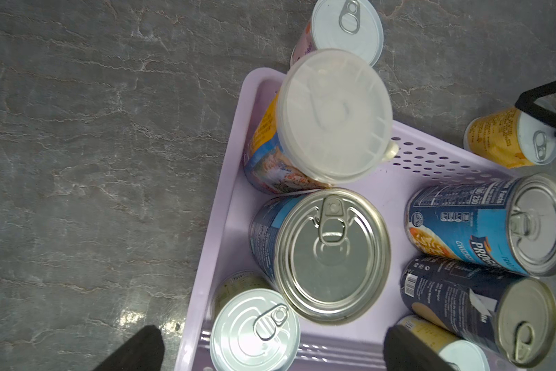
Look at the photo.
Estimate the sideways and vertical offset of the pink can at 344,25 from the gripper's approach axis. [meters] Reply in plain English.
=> To line the gripper up with the pink can at 344,25 in its own frame, it should move 0.070 meters to the right and 0.130 meters up.
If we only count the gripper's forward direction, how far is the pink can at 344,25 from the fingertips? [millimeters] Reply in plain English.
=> Along the gripper's pointing direction, the pink can at 344,25 lies ahead of the fingertips by 204 millimeters.
